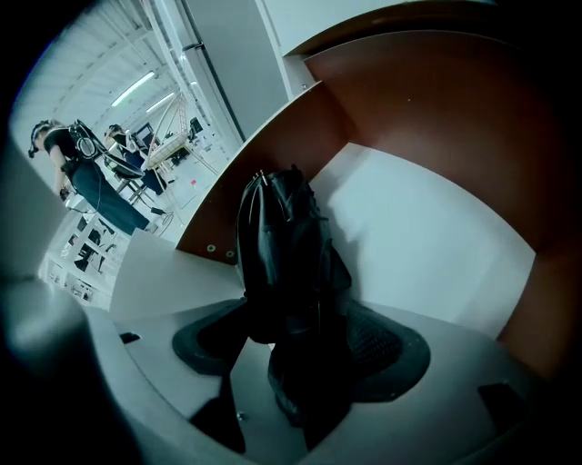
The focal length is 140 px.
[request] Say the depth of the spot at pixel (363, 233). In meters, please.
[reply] 0.132
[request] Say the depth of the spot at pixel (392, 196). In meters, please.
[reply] 0.125
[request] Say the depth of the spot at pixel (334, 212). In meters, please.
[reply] 0.158
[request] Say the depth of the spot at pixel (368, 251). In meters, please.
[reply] 0.124
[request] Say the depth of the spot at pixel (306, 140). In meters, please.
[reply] 0.150
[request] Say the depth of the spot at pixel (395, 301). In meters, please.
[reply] 0.096
